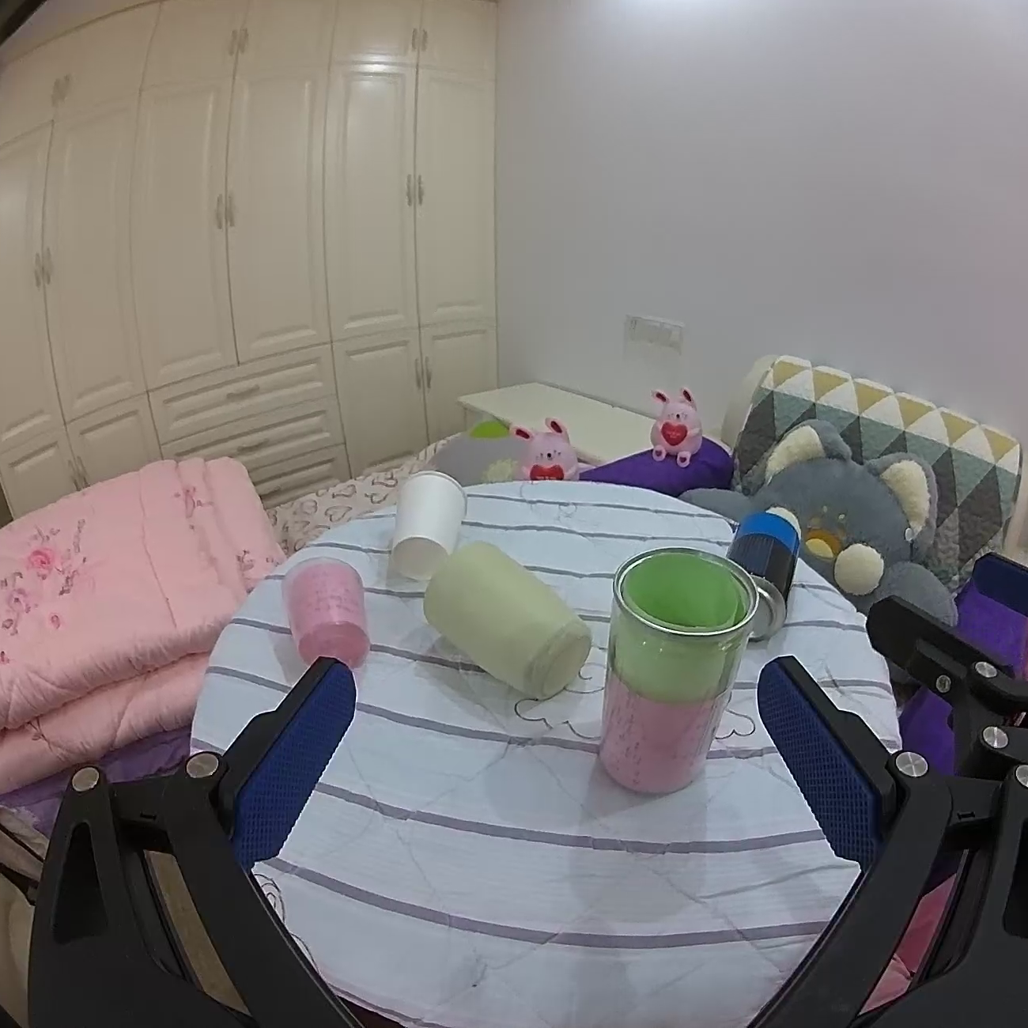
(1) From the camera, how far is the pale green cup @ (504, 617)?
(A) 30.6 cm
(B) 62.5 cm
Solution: (A) 30.6 cm
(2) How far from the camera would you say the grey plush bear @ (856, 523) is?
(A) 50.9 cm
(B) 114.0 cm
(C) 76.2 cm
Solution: (C) 76.2 cm
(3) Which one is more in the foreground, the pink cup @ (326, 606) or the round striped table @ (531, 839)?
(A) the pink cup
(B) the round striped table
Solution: (B) the round striped table
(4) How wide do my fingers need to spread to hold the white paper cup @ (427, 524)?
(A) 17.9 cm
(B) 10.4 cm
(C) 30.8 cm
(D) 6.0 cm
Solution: (D) 6.0 cm
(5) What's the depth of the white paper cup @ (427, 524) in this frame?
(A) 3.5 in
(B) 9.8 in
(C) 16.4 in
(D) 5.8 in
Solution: (C) 16.4 in
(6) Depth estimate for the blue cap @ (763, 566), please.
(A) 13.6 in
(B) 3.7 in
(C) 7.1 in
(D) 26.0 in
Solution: (A) 13.6 in
